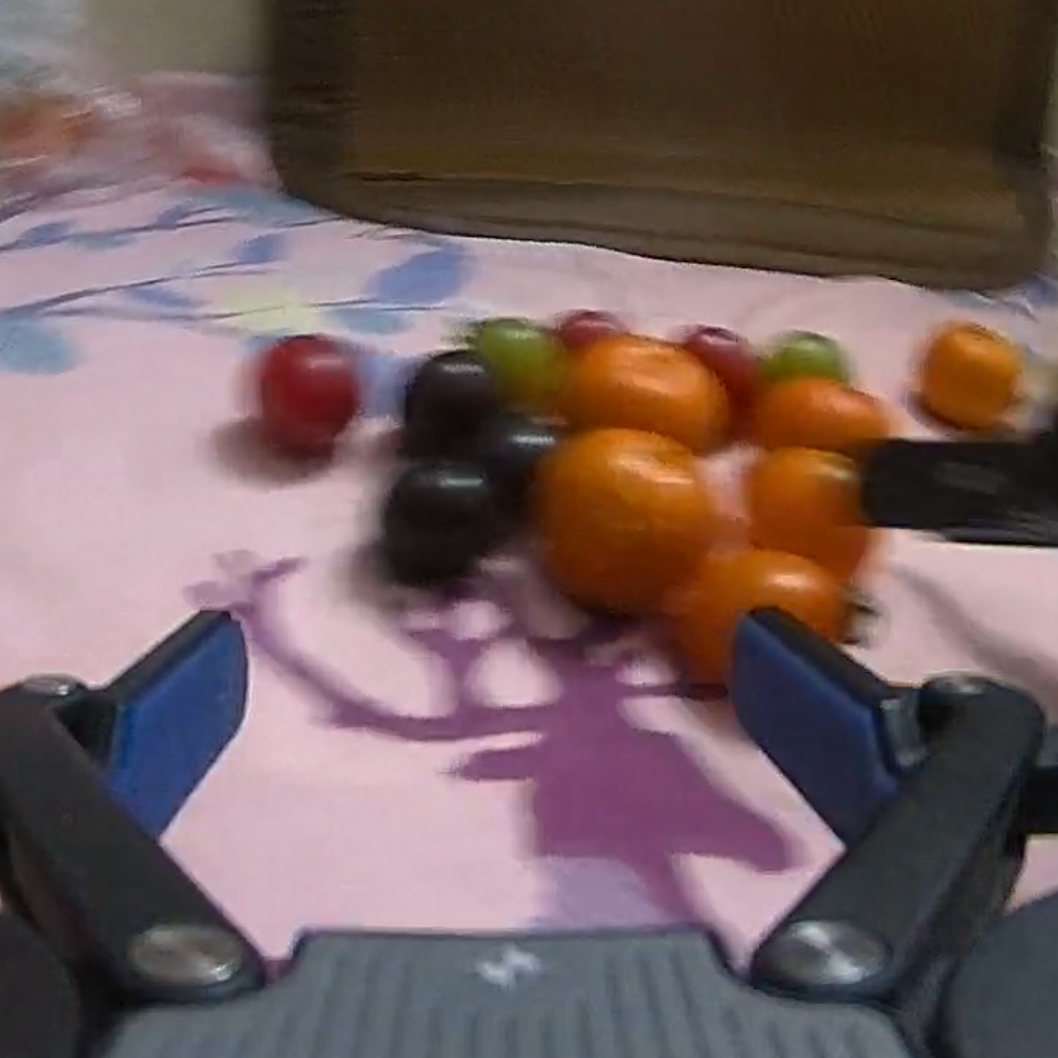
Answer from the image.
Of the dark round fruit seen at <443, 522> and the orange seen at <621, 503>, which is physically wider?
orange
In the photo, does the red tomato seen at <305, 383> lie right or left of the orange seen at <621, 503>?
left
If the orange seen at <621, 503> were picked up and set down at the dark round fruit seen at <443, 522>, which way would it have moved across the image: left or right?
left
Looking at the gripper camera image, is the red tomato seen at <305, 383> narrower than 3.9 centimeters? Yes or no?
yes
